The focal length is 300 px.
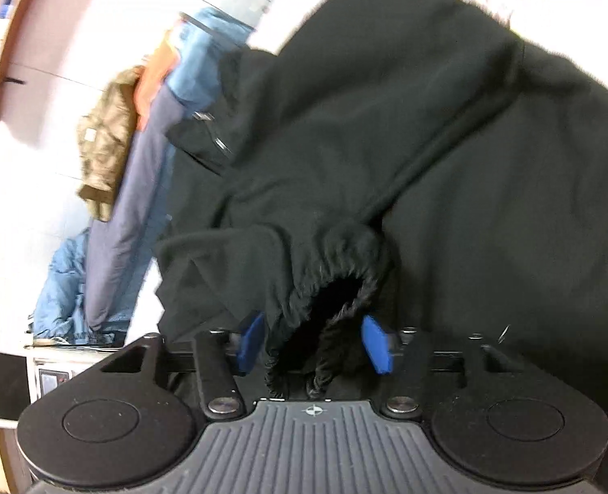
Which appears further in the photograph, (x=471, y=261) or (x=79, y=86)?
(x=79, y=86)

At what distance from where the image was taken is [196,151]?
393mm

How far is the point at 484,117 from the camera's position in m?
0.16

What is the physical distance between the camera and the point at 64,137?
1125 millimetres

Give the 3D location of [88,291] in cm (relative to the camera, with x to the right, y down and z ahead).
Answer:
(-111.0, 22.2, 127.4)

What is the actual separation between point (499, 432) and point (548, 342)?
0.13 metres

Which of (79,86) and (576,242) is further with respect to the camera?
(79,86)

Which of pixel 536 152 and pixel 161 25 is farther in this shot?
pixel 161 25

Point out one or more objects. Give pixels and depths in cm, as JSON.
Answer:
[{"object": "black fleece jacket", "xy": [445, 151], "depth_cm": 17.6}, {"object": "olive quilted jacket", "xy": [104, 142], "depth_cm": 88.9}]

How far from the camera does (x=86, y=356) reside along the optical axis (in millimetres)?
904

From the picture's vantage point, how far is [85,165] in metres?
0.95

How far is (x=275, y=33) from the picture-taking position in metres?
0.40

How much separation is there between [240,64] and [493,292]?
391 millimetres

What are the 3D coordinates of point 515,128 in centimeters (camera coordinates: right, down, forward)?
(13.1, -7.5, 14.6)

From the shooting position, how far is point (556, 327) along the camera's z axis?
0.12m

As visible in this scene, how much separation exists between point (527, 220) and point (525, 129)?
2.29 inches

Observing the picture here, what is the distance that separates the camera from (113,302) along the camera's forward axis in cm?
118.6

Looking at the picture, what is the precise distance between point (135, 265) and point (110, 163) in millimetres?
411
